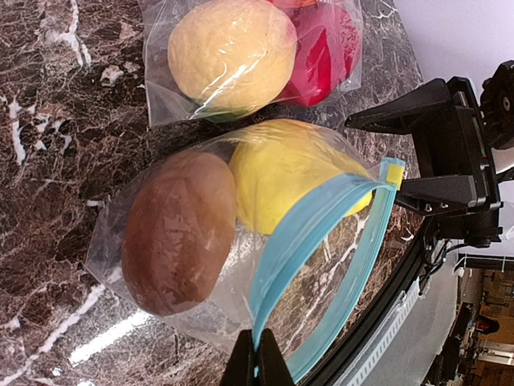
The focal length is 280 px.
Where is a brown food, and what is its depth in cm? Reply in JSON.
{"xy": [181, 224], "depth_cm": 11.9}
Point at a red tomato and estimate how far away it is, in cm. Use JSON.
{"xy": [329, 38], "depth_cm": 16.4}
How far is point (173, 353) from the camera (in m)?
0.171
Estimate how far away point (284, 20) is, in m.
0.138
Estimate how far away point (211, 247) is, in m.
0.122
